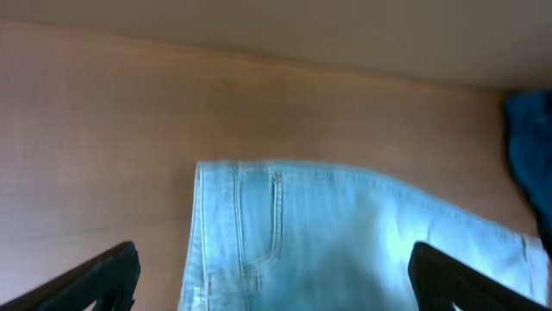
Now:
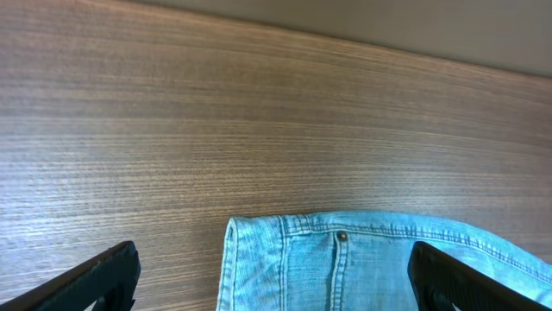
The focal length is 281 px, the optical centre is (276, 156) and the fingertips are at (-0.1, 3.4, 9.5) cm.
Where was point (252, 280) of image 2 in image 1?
[214, 205]
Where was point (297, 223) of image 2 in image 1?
[245, 165]
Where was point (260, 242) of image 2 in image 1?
[219, 180]
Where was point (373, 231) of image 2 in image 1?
[302, 174]
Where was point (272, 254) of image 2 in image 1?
[228, 188]
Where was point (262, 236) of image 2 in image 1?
[220, 176]
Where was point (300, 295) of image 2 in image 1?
[251, 217]
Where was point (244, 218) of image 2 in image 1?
[207, 161]
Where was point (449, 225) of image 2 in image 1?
[359, 170]
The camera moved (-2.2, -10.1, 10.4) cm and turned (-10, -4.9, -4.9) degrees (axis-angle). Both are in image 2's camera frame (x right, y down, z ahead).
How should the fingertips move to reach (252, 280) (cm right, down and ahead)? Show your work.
Match in image 1: (214, 205)
Lens distortion: small
Corrected for the turn = (214, 205) rotated by (10, 4.9, 4.9) degrees = (238, 151)
Shift in y = 151 − 280 = -129 px
Pixels from centre = 151 − 156 = -5 px
Depth = (focal length × move down − pixels from centre × move ahead) ÷ shift = (281 × (-10.1) − (-5) × 10.4) ÷ (-129) = (-2838.1 − (-52)) ÷ (-129) = -2786.1 ÷ (-129) = 21.6 cm
Right of the camera = (x − centre x) × depth ÷ focal length = (252 − 276) × 21.6 ÷ 281 = -1.8 cm
Down from the camera = (y − centre y) × depth ÷ focal length = (280 − 156) × 21.6 ÷ 281 = 9.5 cm
From the fingertips = (right, down, depth) − fingertips = (-1.8, 9.5, 21.6) − (-0.1, 3.4, 9.5) = (-1.7, 6.1, 12.1) cm
Between the fingers? no
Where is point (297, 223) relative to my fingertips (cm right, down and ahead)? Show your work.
Match in image 1: (245, 165)
Lens distortion: small
Corrected for the turn = (245, 165) rotated by (10, 4.9, 4.9) degrees = (270, 114)
Shift in y = 114 − 223 = -109 px
Pixels from centre = 114 − 156 = -42 px
Depth = (focal length × move down − pixels from centre × move ahead) ÷ shift = (281 × (-10.1) − (-42) × 10.4) ÷ (-109) = (-2838.1 − (-436.8)) ÷ (-109) = -2401.3 ÷ (-109) = 22.0 cm
Right of the camera = (x − centre x) × depth ÷ focal length = (297 − 276) × 22.0 ÷ 281 = 1.6 cm
Down from the camera = (y − centre y) × depth ÷ focal length = (223 − 156) × 22.0 ÷ 281 = 5.2 cm
From the fingertips = (right, down, depth) − fingertips = (1.6, 5.2, 22.0) − (-0.1, 3.4, 9.5) = (1.7, 1.8, 12.5) cm
Between the fingers? no
